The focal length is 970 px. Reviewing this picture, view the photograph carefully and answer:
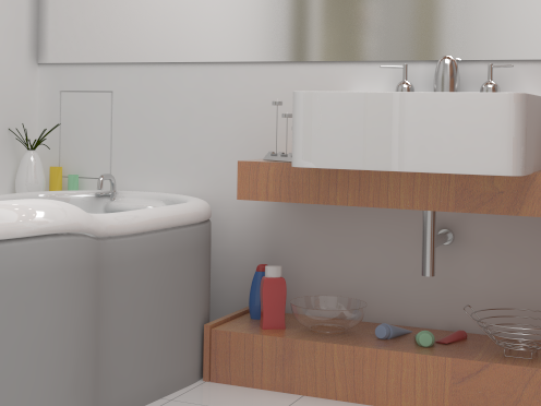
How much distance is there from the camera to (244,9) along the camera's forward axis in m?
3.38

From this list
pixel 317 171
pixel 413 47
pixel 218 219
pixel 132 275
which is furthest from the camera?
pixel 218 219

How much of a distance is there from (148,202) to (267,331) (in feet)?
2.22

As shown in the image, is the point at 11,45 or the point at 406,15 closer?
the point at 406,15

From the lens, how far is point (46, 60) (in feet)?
12.2

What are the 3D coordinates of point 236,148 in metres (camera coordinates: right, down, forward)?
(-0.12, -0.19, 3.44)

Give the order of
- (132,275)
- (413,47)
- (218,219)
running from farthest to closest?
(218,219) → (413,47) → (132,275)

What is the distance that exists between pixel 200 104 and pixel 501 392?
56.8 inches

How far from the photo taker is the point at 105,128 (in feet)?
12.0

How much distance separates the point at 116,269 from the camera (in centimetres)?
269

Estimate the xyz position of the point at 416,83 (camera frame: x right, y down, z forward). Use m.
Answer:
(0.48, -0.39, 3.17)

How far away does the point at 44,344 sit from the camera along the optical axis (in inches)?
84.7

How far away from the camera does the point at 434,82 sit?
3.04 meters

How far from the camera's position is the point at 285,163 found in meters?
2.98

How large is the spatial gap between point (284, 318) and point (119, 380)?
0.63 m

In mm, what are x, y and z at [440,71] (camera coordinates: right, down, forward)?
(531, -412, 3024)

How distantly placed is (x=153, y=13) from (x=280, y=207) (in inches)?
34.0

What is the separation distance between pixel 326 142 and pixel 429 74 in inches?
24.0

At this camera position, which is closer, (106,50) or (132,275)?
(132,275)

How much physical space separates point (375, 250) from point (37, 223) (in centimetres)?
145

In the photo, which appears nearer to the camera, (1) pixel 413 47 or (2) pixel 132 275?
(2) pixel 132 275

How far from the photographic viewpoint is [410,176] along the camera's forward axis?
2.83 meters

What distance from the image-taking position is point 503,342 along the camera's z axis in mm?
2839
